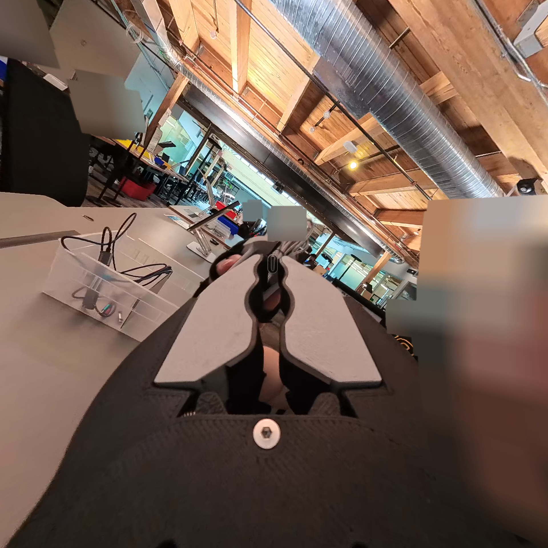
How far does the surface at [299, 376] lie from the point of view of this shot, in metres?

0.069 m

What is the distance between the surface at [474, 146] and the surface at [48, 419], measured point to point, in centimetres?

431.4 cm

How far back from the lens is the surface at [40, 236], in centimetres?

50.1 cm

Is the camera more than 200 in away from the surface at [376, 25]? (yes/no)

no

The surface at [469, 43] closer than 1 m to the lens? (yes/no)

no

